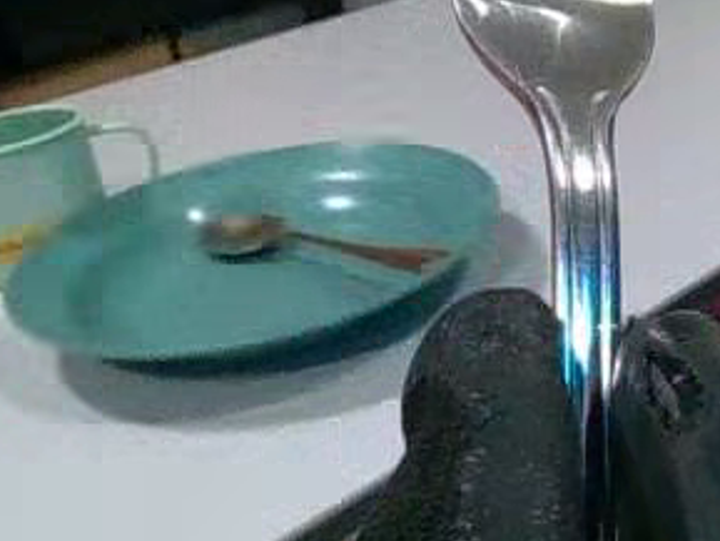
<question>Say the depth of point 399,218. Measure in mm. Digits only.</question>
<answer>502</answer>
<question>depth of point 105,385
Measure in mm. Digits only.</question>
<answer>425</answer>
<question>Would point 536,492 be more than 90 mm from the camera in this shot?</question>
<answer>no</answer>
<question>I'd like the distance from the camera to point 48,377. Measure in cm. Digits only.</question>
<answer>44.1</answer>
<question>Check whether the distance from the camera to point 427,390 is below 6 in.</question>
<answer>yes</answer>
